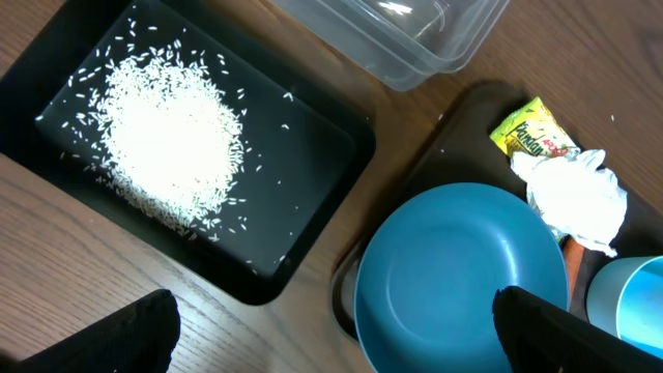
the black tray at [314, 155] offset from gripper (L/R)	0.7 in left
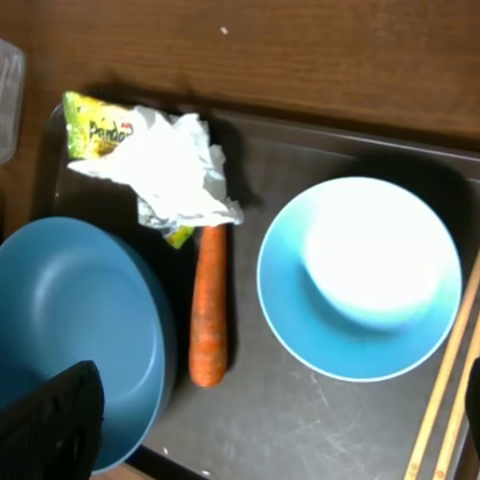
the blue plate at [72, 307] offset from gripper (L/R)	7.3 in left
